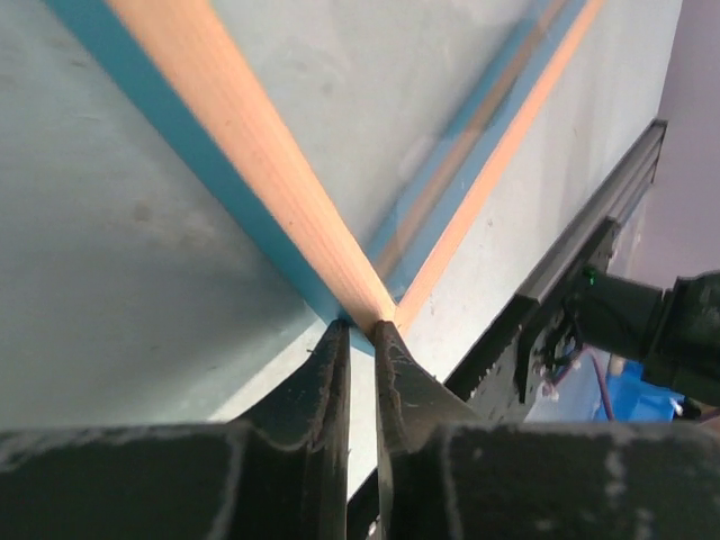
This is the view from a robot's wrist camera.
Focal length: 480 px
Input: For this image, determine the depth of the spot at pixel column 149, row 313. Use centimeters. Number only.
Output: 10.9
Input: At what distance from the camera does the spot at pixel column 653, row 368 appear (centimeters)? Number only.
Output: 34.7
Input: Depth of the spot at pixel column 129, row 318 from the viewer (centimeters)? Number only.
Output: 10.6
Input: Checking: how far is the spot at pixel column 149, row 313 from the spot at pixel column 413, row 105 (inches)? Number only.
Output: 4.3
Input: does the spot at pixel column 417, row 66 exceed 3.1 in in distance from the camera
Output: Yes
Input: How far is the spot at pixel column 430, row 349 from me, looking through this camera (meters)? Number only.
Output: 0.234
